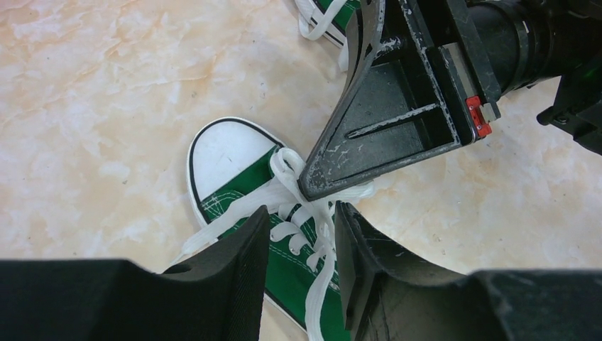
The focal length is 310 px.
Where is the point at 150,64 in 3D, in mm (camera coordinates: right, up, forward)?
(-154, 105, 302)

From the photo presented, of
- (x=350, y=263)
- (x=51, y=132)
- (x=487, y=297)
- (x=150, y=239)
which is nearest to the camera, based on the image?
(x=487, y=297)

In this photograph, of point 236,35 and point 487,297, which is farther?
point 236,35

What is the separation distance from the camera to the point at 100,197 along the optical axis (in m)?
0.251

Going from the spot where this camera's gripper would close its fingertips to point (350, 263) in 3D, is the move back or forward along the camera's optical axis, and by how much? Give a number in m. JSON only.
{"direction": "back", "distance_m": 0.045}

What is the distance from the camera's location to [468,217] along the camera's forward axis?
0.272 metres

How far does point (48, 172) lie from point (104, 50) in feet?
0.433

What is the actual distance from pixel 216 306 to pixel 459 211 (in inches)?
10.54

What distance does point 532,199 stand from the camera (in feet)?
0.932

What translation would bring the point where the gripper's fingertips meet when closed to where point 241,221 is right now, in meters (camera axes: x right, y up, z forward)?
(-0.044, -0.016, 0.062)

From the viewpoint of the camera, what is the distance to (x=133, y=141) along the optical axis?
0.271m

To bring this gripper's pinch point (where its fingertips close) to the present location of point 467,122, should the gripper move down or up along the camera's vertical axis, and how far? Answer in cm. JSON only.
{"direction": "up", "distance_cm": 4.2}

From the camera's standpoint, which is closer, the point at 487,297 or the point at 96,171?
the point at 487,297

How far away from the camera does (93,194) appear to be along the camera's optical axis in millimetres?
251

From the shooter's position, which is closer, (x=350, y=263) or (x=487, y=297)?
(x=487, y=297)

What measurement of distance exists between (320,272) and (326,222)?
0.098ft

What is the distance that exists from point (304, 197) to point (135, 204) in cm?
17.0

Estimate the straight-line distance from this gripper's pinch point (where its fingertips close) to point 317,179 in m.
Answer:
0.016

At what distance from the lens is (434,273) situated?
0.073 meters

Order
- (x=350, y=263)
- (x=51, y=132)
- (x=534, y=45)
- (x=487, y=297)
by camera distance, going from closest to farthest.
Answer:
1. (x=487, y=297)
2. (x=350, y=263)
3. (x=534, y=45)
4. (x=51, y=132)

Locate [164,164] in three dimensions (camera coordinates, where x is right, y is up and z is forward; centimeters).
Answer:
(-12.3, 0.5, 26.6)

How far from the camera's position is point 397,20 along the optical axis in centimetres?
15.7

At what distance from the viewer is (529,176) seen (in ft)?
0.960

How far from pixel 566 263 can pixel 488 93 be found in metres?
0.219

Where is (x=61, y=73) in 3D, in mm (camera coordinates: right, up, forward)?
(-233, 93, 289)

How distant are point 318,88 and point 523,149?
0.702 feet

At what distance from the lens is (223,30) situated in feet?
1.067
